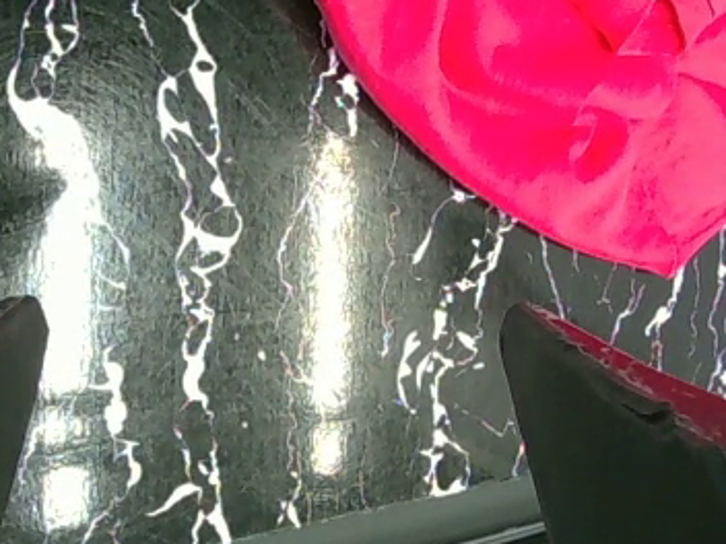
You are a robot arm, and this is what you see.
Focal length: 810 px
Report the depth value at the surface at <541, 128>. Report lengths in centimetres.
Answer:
37.7
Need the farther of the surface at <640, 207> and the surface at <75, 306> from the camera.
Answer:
surface at <640, 207>
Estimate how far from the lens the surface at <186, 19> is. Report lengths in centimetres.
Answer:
29.5
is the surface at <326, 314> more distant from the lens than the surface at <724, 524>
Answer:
Yes
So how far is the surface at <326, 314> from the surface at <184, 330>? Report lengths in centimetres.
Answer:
6.6
